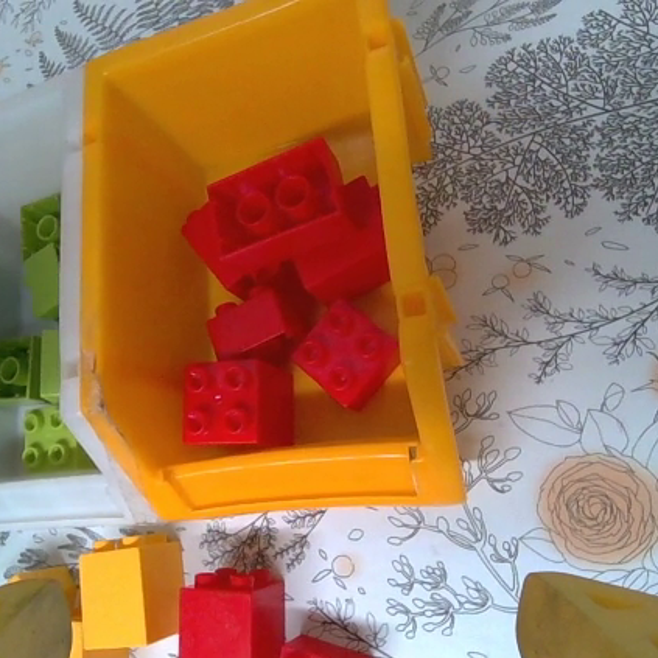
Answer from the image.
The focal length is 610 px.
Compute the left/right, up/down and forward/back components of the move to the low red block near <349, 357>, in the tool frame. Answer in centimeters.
It's 2.4 cm right, 2.1 cm down and 14.4 cm forward.

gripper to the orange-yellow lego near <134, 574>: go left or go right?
I'm going with left.

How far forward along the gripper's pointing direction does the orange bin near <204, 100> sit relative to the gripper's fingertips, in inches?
Something like 7.9 in.

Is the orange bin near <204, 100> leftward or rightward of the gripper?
From what I can see, left.

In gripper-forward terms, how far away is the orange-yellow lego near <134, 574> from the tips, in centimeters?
Close to 11.9 cm.

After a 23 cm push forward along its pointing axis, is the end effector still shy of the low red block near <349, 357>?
No

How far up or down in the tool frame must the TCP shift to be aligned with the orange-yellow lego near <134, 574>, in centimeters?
Go 10.6 cm down.

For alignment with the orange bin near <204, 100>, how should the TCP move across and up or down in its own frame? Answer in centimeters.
In the gripper's own frame, pointing the fingers straight at the orange bin near <204, 100> calls for a shift of 3.3 cm left and 6.8 cm up.

